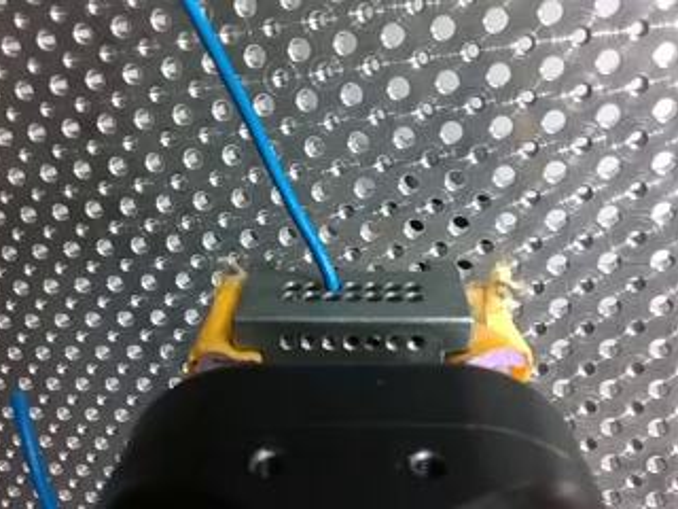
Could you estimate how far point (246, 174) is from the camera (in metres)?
0.29

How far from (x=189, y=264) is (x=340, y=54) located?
12.9 cm

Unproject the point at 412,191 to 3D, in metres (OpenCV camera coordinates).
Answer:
(0.032, -0.027, 0.277)

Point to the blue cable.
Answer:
(263,147)

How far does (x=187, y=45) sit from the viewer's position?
0.28m

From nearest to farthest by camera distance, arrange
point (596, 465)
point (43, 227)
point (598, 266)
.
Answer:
point (598, 266) < point (596, 465) < point (43, 227)

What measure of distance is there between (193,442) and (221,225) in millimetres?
238

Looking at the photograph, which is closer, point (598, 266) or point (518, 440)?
point (518, 440)

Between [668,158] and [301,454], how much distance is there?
0.23 metres

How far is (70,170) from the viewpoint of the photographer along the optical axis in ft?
1.04

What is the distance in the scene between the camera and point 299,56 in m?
0.27

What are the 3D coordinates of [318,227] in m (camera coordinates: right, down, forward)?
(-0.009, -0.012, 0.294)

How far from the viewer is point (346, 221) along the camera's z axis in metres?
0.29

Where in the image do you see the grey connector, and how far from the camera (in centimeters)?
(348, 310), 11.6 centimeters

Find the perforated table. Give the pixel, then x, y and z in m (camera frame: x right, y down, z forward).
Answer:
(590, 160), at (0.100, -0.038, 0.253)

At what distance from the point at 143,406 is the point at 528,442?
32.2 cm

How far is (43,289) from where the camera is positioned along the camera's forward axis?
0.35 m

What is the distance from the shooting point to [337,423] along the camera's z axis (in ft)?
0.25

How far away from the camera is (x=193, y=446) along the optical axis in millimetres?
75

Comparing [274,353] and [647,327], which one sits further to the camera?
[647,327]
